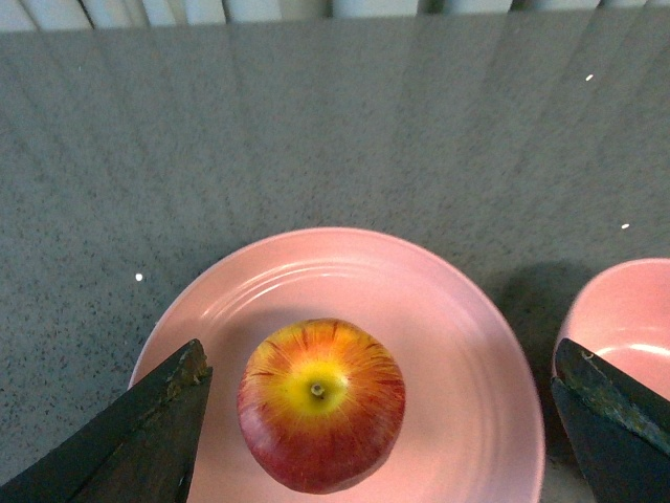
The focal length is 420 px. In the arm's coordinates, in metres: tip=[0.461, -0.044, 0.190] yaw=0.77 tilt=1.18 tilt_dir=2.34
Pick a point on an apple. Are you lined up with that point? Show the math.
Apple: pixel (319, 403)
Where the gripper would land, going straight down: (351, 427)
Error right in the picture ~ -0.012 m
Error up in the picture ~ 0.008 m
Picture right, in the arm's axes = (cos(yaw), sin(yaw)) = (cos(0.77), sin(0.77)) = (0.718, 0.696)
Picture up, in the arm's axes = (-sin(yaw), cos(yaw)) = (-0.696, 0.718)
Move = error right * picture right + error up * picture up = -0.012 * (0.718, 0.696) + 0.008 * (-0.696, 0.718) = (-0.014, -0.003) m
Goal = tip + move = (0.461, -0.044) + (-0.014, -0.003) = (0.447, -0.047) m
Length of the move = sqrt((-0.014)**2 + (-0.003)**2) = 0.014 m
Lined up (within 0.02 m)? 0.014 < 0.02, so yes
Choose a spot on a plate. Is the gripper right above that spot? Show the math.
Plate: pixel (461, 345)
Where the gripper would land, going straight down: (351, 427)
Error right in the picture ~ 0.066 m
Error up in the picture ~ 0.060 m
Picture right, in the arm's axes = (cos(yaw), sin(yaw)) = (cos(0.77), sin(0.77)) = (0.718, 0.696)
Picture up, in the arm's axes = (-sin(yaw), cos(yaw)) = (-0.696, 0.718)
Move = error right * picture right + error up * picture up = 0.066 * (0.718, 0.696) + 0.060 * (-0.696, 0.718) = (0.006, 0.089) m
Goal = tip + move = (0.461, -0.044) + (0.006, 0.089) = (0.467, 0.045) m
Length of the move = sqrt(0.006**2 + 0.089**2) = 0.089 m
Lined up (within 0.02 m)? 0.089 >= 0.02, so no
